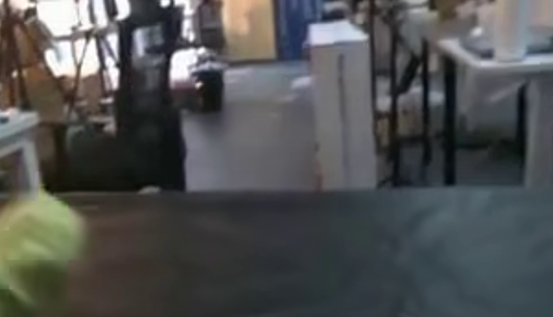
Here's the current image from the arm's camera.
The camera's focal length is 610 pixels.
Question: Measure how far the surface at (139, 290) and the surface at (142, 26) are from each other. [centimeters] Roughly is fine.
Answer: 157

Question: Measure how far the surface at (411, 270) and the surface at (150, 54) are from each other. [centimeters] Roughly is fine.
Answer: 172

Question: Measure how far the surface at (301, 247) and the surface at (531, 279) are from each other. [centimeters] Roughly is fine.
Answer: 18

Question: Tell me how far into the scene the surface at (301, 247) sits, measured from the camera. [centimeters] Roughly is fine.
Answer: 52

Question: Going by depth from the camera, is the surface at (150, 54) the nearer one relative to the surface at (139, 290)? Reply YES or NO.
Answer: NO

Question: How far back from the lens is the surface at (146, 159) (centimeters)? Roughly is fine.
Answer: 207

